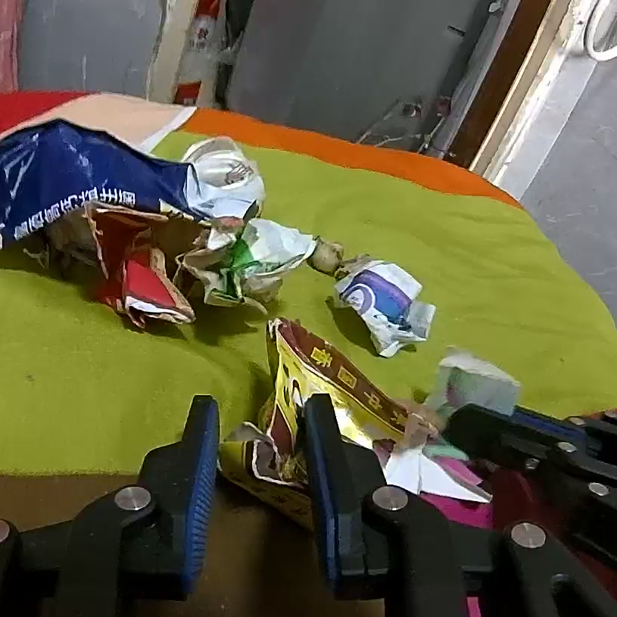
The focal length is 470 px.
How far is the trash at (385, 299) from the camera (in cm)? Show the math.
True size ~ 4.6 cm
Edges: (356, 260), (416, 342)
Size in pixels = sqrt((416 - 356)**2 + (342 - 260)**2) = 102 px
Depth = focal length * true size / size in pixels = 470 * 4.6 / 102 = 21.2 cm
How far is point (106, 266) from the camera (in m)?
0.15
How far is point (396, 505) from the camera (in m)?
0.07
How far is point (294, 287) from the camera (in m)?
0.22
